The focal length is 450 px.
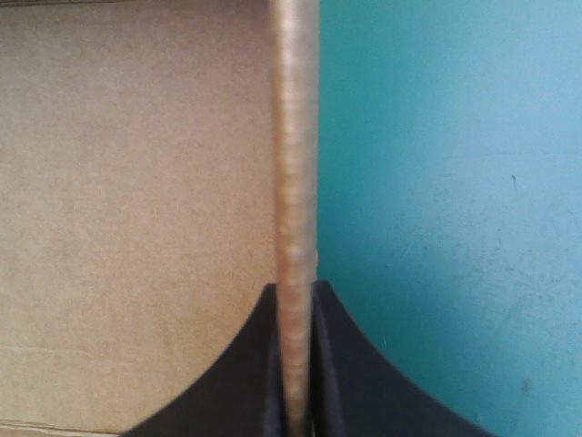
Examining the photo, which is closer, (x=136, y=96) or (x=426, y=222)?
(x=136, y=96)

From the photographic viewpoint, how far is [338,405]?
0.222 ft

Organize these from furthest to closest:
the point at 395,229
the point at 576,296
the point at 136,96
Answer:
the point at 395,229 → the point at 576,296 → the point at 136,96

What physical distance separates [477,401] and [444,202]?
0.14 m

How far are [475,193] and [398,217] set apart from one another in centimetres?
6.1

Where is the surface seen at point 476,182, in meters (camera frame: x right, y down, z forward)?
(0.146, -0.012, 0.354)

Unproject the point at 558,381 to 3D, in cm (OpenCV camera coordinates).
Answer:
(17.4, 11.9, 29.3)

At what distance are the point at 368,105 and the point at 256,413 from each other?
375 millimetres

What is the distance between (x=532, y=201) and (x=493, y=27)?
15.9cm

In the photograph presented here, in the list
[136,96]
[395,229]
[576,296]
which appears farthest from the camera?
[395,229]

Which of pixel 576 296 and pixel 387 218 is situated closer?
pixel 576 296

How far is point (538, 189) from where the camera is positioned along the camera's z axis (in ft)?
1.10

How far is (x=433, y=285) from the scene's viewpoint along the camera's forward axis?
0.34 metres

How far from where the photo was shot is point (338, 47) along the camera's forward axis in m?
0.45

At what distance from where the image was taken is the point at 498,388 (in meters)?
0.30

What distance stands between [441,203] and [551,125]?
100 millimetres

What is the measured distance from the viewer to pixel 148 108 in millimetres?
177

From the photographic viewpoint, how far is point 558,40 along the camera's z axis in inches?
14.31

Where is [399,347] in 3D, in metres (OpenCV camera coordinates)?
(0.082, 0.112, 0.338)

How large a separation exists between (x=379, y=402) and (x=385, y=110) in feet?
1.19

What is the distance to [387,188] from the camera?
38.1 cm

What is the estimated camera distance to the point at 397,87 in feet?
1.33
